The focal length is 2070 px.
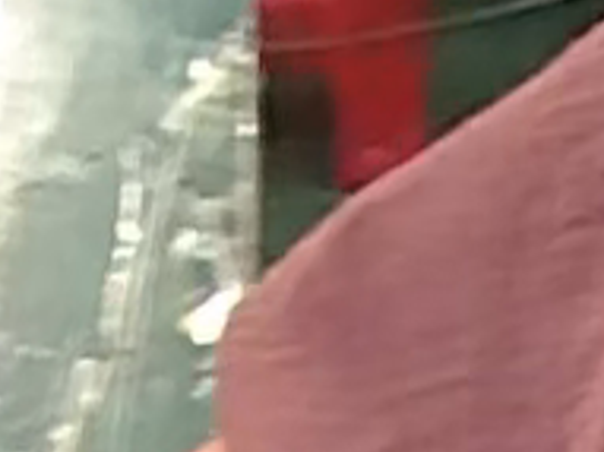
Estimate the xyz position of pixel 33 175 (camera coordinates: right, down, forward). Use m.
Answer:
(-0.066, -0.013, 0.508)

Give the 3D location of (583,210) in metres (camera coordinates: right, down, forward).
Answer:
(0.037, -0.002, 0.280)

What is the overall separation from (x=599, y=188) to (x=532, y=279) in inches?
0.63

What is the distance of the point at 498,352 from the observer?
28.7cm

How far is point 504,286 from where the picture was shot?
28.8cm

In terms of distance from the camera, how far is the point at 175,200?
20.16 inches

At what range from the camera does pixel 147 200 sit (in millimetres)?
511

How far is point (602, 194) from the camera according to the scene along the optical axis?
27.7 centimetres

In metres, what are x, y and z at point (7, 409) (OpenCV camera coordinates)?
(-0.064, 0.040, 0.448)

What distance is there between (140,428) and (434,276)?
15.9 cm

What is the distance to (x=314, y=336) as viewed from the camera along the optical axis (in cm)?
32.9

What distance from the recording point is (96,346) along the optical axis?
46.4 cm

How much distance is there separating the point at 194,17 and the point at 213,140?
0.054 m

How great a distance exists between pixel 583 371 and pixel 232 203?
241 millimetres

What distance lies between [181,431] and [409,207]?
151 millimetres

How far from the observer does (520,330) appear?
0.285 metres

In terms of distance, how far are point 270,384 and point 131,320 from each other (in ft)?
0.474

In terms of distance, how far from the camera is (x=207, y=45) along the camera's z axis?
0.558 metres
